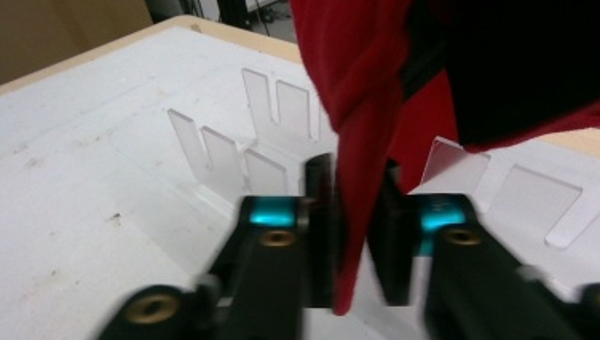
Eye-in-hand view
<question>Tell which is farther away: pixel (98, 29) or pixel (305, 214).</question>
<answer>Pixel (98, 29).</answer>
<question>Pixel (118, 181) further away than pixel (463, 281)?</question>
<answer>Yes.</answer>
<question>What is the depth separation between pixel (449, 321) and pixel (343, 267), the farther of the two in meters? Roughly is fine.</question>
<answer>Approximately 0.03 meters.</answer>
<question>How far away from the viewer does pixel (372, 63) sit in meters? Roughly is fine.</question>
<answer>Approximately 0.07 meters.</answer>
